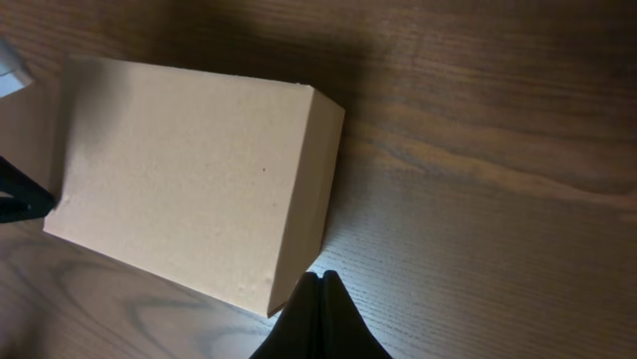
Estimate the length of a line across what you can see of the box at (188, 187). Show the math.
True size ~ 13.6 cm
Edges: (173, 280), (207, 72)
Apparent size = sqrt((207 - 173)**2 + (280 - 72)**2) = 211 px
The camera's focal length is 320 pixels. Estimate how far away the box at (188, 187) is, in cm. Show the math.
Distance = focal length * true size / apparent size = 320 * 13.6 / 211 = 20.6 cm
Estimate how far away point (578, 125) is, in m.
0.235
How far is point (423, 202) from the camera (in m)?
0.267
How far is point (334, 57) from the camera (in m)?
0.281
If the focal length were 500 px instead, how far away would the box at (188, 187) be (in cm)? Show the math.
Distance = focal length * true size / apparent size = 500 * 13.6 / 211 = 32.2 cm
